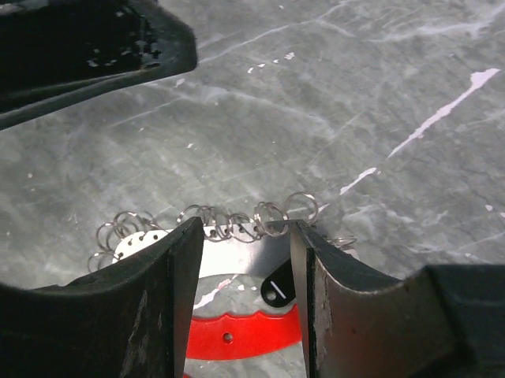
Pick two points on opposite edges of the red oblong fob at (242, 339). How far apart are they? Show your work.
True size ≈ 2.8 cm
Opposite edges: (240, 315), (245, 358)
Size in pixels = √((245 - 240)² + (358 - 315)²) = 43 px
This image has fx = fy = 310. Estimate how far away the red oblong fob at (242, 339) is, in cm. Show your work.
Depth = focal length × true size / size in pixels = 310 × 2.8 / 43 = 20.2 cm
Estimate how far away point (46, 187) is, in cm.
22.5
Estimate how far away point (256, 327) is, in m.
0.205
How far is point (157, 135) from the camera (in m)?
0.224
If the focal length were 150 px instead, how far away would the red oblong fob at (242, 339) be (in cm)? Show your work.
Depth = focal length × true size / size in pixels = 150 × 2.8 / 43 = 9.8 cm
